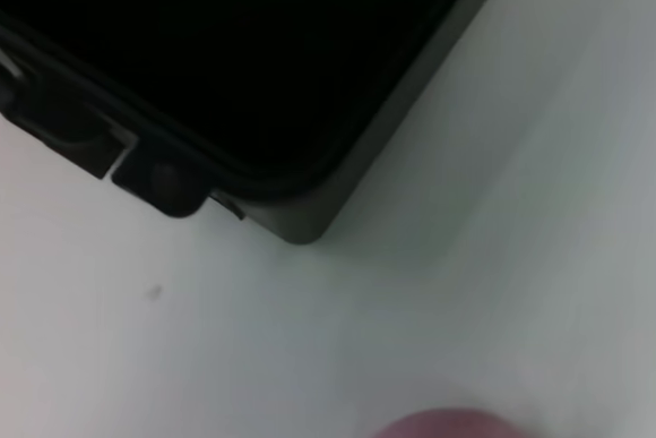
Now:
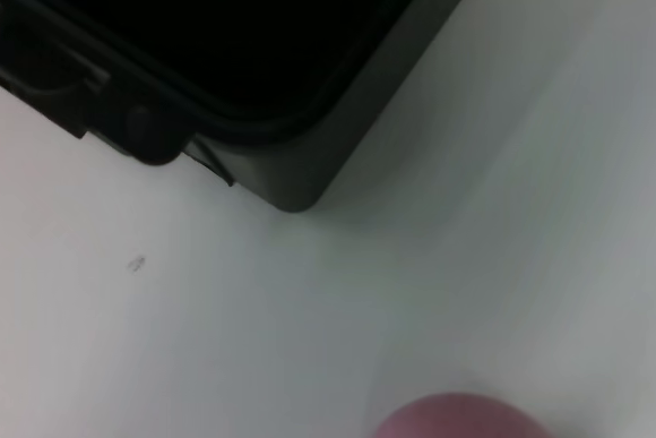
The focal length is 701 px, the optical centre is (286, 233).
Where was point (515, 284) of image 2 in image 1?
[509, 309]
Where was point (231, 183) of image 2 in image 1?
[241, 217]
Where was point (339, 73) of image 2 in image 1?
[342, 133]
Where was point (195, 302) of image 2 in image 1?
[209, 330]
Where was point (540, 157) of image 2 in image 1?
[530, 189]
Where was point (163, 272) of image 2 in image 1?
[179, 301]
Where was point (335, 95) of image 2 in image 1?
[339, 153]
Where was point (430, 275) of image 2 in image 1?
[430, 301]
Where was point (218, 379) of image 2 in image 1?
[233, 403]
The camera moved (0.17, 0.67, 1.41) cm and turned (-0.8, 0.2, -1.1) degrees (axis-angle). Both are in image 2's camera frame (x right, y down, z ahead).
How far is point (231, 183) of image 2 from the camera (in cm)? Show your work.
Same point in image 1: (241, 217)
Lens distortion: small
Without the rotation = (241, 217) rotated by (0.8, -0.2, 1.1) degrees = (239, 206)
Shift in y = 206 - 183 = 23 px
Pixels from centre = 206 - 233 = -27 px
Depth = (focal length * move down - pixels from centre * move ahead) / shift = (701 * 0.67 - (-27) * 1.41) / 23 = (469.67 - (-38.07)) / 23 = 507.74 / 23 = 22.1 cm
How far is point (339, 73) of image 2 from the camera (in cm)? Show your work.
Same point in image 1: (342, 133)
Lens distortion: small
Without the rotation = (342, 133) rotated by (0.8, -0.2, 1.1) degrees = (342, 124)
Shift in y = 124 - 73 = 51 px
Pixels from centre = 124 - 233 = -109 px
Depth = (focal length * move down - pixels from centre * move ahead) / shift = (701 * 0.67 - (-109) * 1.41) / 51 = (469.67 - (-153.69)) / 51 = 623.36 / 51 = 12.2 cm
